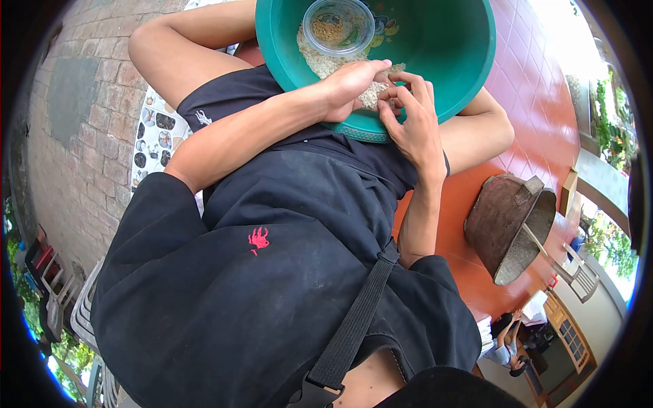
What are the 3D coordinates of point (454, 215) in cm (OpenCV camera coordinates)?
(40.5, 3.9, 56.2)

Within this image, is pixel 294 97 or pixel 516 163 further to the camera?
pixel 516 163

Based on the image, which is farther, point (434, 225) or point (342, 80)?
point (434, 225)

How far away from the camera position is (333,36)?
0.282 meters

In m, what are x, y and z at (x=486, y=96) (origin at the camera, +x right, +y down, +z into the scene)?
(0.358, -0.236, 0.310)

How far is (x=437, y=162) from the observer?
262 millimetres

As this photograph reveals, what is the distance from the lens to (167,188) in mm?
188

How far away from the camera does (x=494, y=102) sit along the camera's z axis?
0.312 meters

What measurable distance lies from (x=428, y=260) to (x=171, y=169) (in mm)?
430

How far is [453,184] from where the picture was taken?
1.700ft

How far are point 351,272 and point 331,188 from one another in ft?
0.340

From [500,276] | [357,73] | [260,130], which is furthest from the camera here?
[500,276]

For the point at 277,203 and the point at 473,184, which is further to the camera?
the point at 473,184

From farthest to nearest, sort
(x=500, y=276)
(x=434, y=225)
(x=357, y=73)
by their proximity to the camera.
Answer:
(x=500, y=276)
(x=434, y=225)
(x=357, y=73)

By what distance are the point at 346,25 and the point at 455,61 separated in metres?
0.206

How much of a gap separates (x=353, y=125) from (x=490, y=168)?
52.7 centimetres

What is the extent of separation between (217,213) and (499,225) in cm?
64.7

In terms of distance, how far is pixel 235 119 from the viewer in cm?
22.7

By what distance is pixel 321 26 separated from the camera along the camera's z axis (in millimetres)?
269

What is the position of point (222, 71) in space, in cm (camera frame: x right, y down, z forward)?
(-15.8, -20.3, 24.7)

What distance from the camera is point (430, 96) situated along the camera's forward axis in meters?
0.243

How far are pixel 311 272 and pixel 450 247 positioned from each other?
0.638 metres

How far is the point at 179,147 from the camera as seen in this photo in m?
0.230
